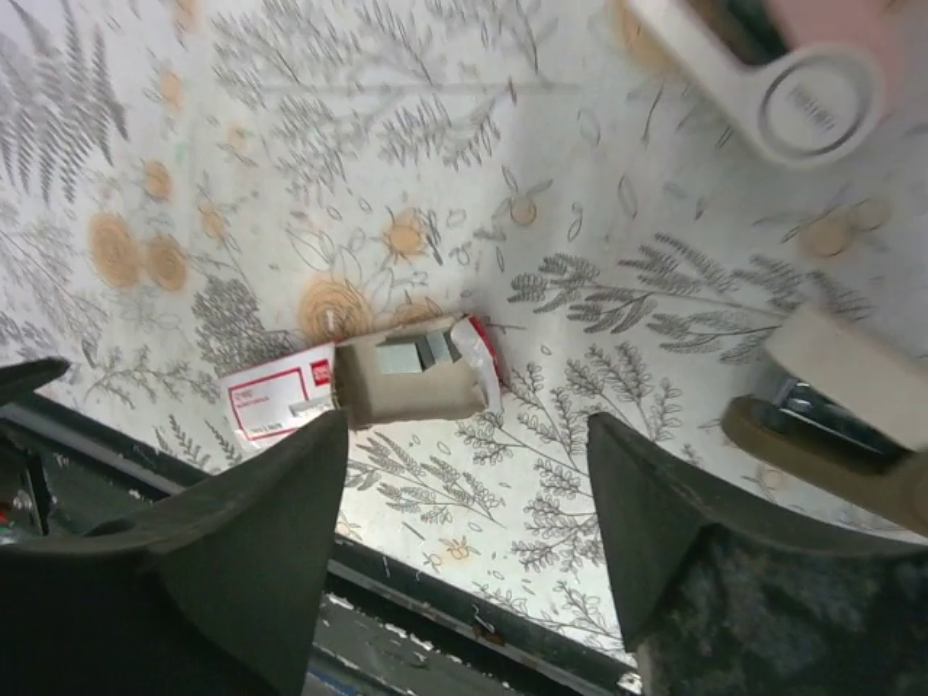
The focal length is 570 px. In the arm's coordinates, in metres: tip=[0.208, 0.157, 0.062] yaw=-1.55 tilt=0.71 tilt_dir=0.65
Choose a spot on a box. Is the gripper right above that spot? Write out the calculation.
Box: at (276, 398)
Going straight down, the gripper lands at: (548, 357)
Error right in the picture ≈ -0.114 m
Error up in the picture ≈ -0.030 m
Picture right, in the arm's axes = (cos(yaw), sin(yaw)) = (cos(-1.55), sin(-1.55)) = (0.021, -1.000)
Picture up, in the arm's axes = (-sin(yaw), cos(yaw)) = (1.000, 0.021)
Move = error right × picture right + error up × picture up = -0.114 × (0.021, -1.000) + (-0.030) × (1.000, 0.021) = (-0.032, 0.113) m
New position = tip + move = (0.208, 0.157) + (-0.032, 0.113) = (0.176, 0.270) m
Length of the move = √((-0.032)² + 0.113²) = 0.117 m
Lined up (within 0.02 m)? 0.117 ≥ 0.02, so no
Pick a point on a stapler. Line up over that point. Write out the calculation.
Stapler: at (835, 413)
Going straight down, the gripper lands at: (548, 357)
Error right in the picture ≈ 0.086 m
Error up in the picture ≈ 0.003 m
Picture right, in the arm's axes = (cos(yaw), sin(yaw)) = (cos(-1.55), sin(-1.55)) = (0.021, -1.000)
Picture up, in the arm's axes = (-sin(yaw), cos(yaw)) = (1.000, 0.021)
Move = error right × picture right + error up × picture up = 0.086 × (0.021, -1.000) + 0.003 × (1.000, 0.021) = (0.005, -0.086) m
New position = tip + move = (0.208, 0.157) + (0.005, -0.086) = (0.213, 0.071) m
Length of the move = √(0.005² + (-0.086)²) = 0.086 m
Lined up before moving (within 0.02 m)? 0.086 ≥ 0.02, so no
